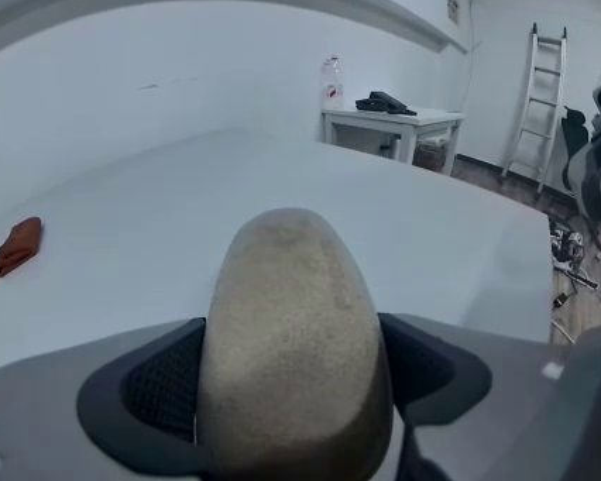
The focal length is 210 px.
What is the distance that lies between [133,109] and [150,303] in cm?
80.2

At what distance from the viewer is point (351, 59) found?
954 millimetres

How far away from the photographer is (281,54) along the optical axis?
748mm

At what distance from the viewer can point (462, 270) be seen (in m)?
0.14

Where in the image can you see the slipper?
(296, 340)

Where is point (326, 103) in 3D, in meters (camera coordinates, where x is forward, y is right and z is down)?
(1.008, 0.144, -0.738)

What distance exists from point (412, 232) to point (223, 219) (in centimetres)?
19.8

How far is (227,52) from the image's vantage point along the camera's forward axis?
2.071ft

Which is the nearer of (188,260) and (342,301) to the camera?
(342,301)

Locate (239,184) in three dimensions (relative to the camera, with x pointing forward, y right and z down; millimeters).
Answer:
(308, -94, -85)

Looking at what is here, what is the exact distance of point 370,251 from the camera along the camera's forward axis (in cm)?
17.3

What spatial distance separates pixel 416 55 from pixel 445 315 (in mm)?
2058

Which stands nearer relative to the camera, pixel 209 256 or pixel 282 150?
pixel 209 256

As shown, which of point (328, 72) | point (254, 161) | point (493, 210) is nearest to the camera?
point (493, 210)

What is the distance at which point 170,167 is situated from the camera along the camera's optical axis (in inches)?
16.46

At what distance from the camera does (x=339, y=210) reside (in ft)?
0.75

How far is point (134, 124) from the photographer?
0.58 meters

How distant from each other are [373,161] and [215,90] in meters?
0.73
